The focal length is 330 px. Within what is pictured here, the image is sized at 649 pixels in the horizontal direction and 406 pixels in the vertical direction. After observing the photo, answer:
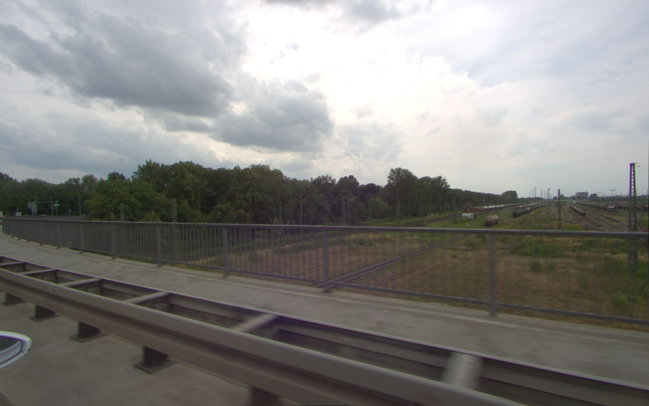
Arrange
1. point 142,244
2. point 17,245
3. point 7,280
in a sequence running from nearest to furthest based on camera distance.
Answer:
1. point 7,280
2. point 142,244
3. point 17,245

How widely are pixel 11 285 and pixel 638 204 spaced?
59258 mm

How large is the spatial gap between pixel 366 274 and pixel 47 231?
125 ft

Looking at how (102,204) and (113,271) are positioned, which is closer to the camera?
(113,271)

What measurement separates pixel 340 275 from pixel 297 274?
616cm

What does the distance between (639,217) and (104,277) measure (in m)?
57.8

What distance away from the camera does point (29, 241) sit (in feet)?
48.9

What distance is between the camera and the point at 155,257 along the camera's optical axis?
7.87 meters

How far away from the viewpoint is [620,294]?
30093mm

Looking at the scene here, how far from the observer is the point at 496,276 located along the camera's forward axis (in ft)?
143

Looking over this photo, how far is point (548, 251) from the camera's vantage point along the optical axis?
58985 millimetres

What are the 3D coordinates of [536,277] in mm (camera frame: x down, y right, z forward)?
(8536, 27356, 42854)

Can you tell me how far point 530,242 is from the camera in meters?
73.0

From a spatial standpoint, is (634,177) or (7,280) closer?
(7,280)

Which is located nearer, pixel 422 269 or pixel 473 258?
pixel 422 269

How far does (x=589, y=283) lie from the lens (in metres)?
38.1

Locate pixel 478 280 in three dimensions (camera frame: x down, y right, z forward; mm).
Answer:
(8682, 19336, 41792)

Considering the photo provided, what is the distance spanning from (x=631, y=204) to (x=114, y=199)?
97.3m

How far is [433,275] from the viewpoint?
45300 millimetres

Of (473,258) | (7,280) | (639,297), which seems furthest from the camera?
(473,258)

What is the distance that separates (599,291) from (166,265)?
44404 millimetres

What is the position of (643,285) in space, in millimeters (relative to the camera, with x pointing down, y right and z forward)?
(8228, 35949, 37462)

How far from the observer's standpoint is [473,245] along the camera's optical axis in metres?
69.6
